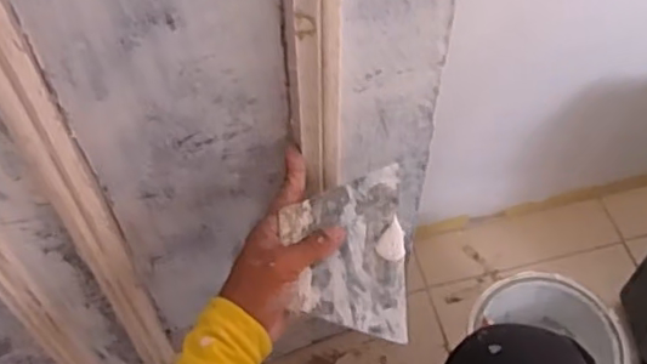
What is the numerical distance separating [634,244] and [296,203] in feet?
2.27

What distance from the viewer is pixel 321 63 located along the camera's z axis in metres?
0.50

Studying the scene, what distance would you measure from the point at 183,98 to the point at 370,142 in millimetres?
181

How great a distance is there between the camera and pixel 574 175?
1020mm

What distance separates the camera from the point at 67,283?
60.9 cm

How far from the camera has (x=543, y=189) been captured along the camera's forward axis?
103.4cm

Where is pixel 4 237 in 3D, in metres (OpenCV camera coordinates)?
(-0.235, 0.041, 0.524)

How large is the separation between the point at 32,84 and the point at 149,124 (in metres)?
0.12

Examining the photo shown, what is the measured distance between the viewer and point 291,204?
0.58 metres

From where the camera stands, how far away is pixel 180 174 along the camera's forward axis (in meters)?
0.59

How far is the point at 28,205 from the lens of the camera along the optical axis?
52.1cm

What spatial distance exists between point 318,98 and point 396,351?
0.52 m

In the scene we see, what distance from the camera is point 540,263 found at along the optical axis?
1.03 m

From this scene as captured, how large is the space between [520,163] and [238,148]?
0.54m

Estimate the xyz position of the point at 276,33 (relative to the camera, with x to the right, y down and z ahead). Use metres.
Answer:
(-0.034, -0.108, 0.509)

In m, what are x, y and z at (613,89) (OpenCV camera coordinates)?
(0.390, -0.125, 0.925)

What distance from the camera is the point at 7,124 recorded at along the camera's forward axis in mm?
441

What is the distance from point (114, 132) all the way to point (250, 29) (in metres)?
0.13
